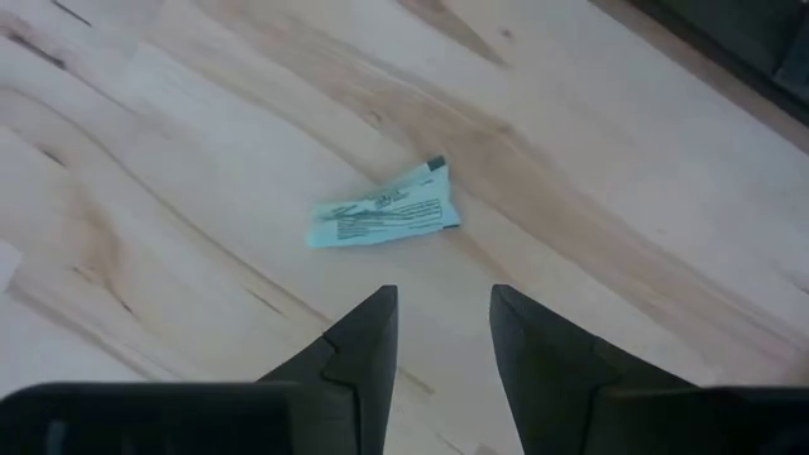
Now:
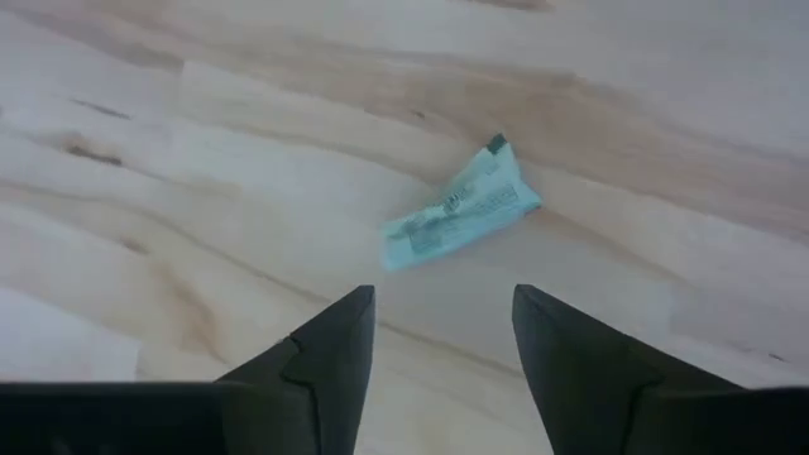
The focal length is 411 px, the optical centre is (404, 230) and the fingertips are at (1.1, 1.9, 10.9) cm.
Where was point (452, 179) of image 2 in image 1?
[390, 181]
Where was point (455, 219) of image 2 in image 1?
[383, 215]
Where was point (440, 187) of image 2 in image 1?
[377, 185]
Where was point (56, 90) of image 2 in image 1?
out of view
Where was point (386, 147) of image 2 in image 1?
[340, 136]
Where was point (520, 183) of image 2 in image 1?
[446, 201]
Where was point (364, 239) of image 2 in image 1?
[295, 213]
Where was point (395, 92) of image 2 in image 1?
[362, 91]
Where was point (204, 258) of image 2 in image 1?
[128, 189]
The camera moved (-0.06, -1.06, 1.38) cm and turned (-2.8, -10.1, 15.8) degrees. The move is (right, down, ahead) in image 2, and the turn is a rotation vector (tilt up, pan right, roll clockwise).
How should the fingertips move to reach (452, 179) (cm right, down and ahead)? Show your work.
In image 1: (390, 181)
Lens distortion: small
Corrected for the turn = (390, 181) rotated by (2.8, 10.1, -15.8) degrees = (446, 156)
Parallax in y = 156 - 179 = -23 px
Pixels from centre = 156 - 230 = -74 px
Depth = (focal length * move down - pixels from centre * move ahead) / parallax = (411 * (-1.06) - (-74) * 1.38) / (-23) = (-435.66 - (-102.12)) / (-23) = -333.54 / (-23) = 14.5 cm
Right of the camera = (x - centre x) * depth / focal length = (452 - 404) * 14.5 / 411 = 1.7 cm
Down from the camera = (y - centre y) * depth / focal length = (179 - 230) * 14.5 / 411 = -1.8 cm
From the fingertips = (right, down, depth) - fingertips = (1.7, -1.8, 14.5) - (1.1, 1.9, 10.9) = (0.6, -3.7, 3.6) cm
Between the fingers? no
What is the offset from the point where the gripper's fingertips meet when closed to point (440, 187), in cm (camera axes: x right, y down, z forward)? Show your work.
In image 1: (377, 185)
Lens distortion: small
Corrected for the turn = (377, 185) rotated by (2.8, 10.1, -15.8) degrees = (435, 164)
Parallax in y = 164 - 187 = -23 px
Pixels from centre = 164 - 230 = -66 px
Depth = (focal length * move down - pixels from centre * move ahead) / parallax = (411 * (-1.06) - (-66) * 1.38) / (-23) = (-435.66 - (-91.08)) / (-23) = -344.58 / (-23) = 15.0 cm
Right of the camera = (x - centre x) * depth / focal length = (440 - 404) * 15.0 / 411 = 1.3 cm
Down from the camera = (y - centre y) * depth / focal length = (187 - 230) * 15.0 / 411 = -1.6 cm
From the fingertips = (right, down, depth) - fingertips = (1.3, -1.6, 15.0) - (1.1, 1.9, 10.9) = (0.2, -3.5, 4.1) cm
Between the fingers? no
